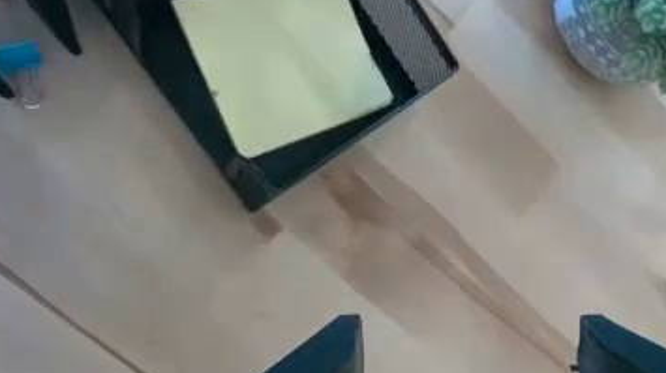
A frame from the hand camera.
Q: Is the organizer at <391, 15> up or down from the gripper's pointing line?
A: up
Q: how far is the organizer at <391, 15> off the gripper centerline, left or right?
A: left 0.028 m
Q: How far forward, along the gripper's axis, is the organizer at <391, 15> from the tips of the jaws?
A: ~0.228 m
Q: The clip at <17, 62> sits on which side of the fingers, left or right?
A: left
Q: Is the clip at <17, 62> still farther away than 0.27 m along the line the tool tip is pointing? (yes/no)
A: no
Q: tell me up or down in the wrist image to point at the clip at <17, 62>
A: up
